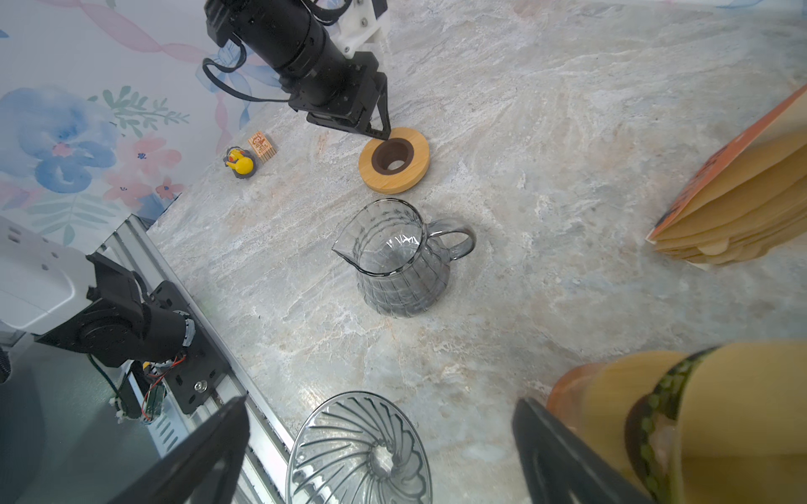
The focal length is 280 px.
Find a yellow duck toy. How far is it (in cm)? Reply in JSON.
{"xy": [239, 161], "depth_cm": 47.9}
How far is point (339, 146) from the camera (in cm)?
46.7
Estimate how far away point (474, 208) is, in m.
0.35
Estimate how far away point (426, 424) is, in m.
0.28
